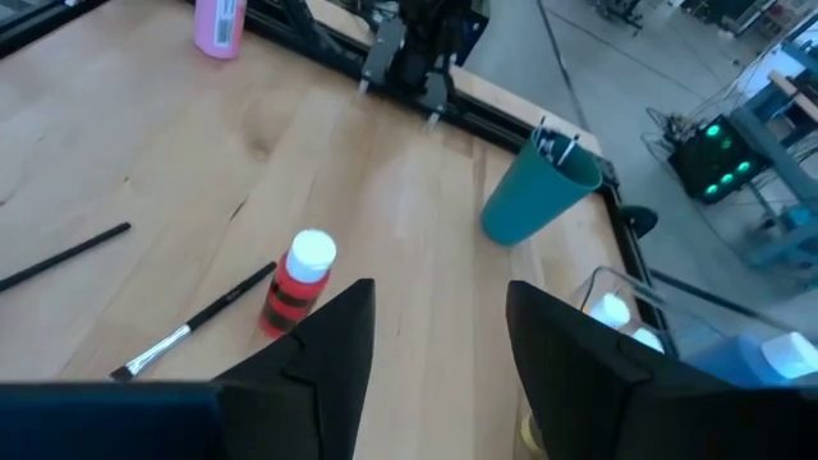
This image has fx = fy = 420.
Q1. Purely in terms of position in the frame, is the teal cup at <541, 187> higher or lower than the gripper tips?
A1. Higher.

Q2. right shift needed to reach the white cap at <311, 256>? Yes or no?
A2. No.

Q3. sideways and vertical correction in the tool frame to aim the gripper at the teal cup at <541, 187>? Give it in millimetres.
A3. 122 mm right and 52 mm down.

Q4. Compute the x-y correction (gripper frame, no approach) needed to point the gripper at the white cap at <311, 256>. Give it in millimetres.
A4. 69 mm left and 49 mm down.

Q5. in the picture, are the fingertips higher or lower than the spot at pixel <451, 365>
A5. Higher.

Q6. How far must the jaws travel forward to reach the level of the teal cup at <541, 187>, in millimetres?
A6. 303 mm.

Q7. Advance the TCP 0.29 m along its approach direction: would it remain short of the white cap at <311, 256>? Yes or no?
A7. No.

